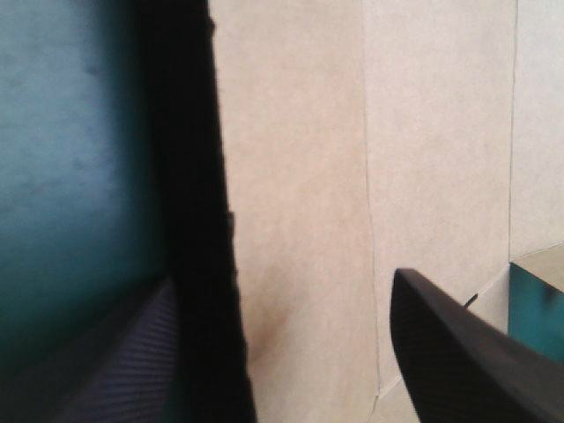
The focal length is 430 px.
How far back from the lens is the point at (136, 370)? 9.1 centimetres
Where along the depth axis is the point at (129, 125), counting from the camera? 11.6 centimetres
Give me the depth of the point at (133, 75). 11.6 centimetres
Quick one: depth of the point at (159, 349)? 10.5 centimetres
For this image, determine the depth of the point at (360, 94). 18.5 centimetres
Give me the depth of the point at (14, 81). 9.7 centimetres
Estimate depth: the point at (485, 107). 28.1 centimetres
